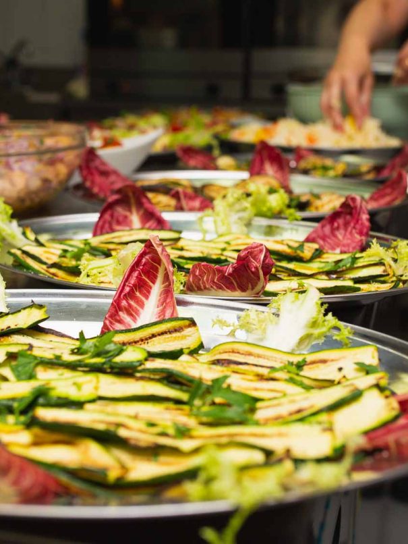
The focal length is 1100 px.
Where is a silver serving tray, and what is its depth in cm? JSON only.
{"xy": [324, 149], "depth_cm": 178.4}
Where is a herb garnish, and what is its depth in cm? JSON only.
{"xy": [224, 394], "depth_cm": 93.2}
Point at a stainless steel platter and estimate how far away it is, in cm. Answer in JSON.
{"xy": [240, 175], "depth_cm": 163.2}
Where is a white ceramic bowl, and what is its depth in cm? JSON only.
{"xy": [130, 152], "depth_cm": 165.1}
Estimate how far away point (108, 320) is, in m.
1.046
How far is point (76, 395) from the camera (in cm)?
92.3
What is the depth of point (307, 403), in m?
0.920
